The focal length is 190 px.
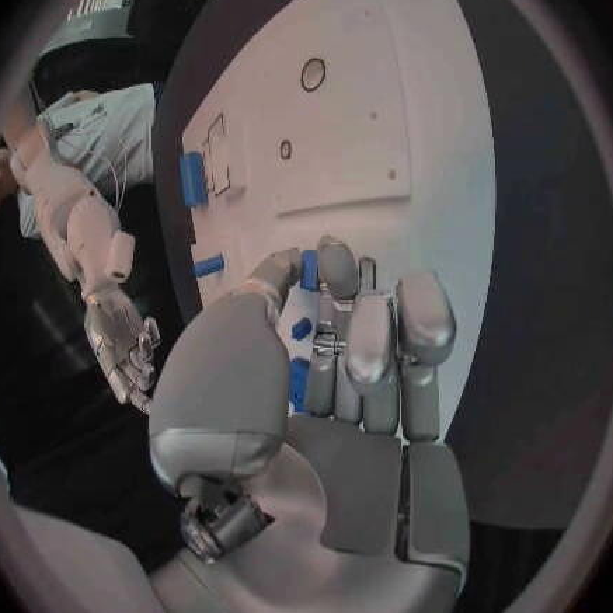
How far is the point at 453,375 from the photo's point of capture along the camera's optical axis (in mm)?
112

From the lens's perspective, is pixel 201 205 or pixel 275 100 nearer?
pixel 275 100

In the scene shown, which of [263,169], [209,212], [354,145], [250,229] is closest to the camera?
[354,145]

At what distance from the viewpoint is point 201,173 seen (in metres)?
0.208

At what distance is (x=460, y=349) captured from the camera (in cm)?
10.4

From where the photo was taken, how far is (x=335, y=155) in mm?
112

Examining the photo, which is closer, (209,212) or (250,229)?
(250,229)

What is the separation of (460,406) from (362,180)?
0.153 meters

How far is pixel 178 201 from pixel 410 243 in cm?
40.4

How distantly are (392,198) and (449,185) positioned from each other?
3.5cm

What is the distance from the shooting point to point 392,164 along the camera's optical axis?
3.71 inches

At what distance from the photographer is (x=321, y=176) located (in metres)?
0.123

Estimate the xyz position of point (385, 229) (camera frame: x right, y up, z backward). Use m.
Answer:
(0.050, 0.039, -0.111)

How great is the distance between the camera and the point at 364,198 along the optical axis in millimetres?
111

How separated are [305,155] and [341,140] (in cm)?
3.0

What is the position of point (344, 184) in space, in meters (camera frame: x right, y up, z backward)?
(0.025, 0.064, -0.115)

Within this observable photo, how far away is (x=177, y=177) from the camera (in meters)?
0.292

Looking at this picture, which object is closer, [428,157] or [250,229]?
[428,157]

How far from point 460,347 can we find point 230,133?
245 millimetres

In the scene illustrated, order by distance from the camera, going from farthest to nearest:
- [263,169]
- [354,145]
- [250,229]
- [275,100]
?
1. [250,229]
2. [263,169]
3. [275,100]
4. [354,145]

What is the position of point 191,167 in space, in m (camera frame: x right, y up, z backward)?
(-0.151, 0.148, -0.198)

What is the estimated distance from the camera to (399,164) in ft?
0.302

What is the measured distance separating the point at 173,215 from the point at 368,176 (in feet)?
1.422
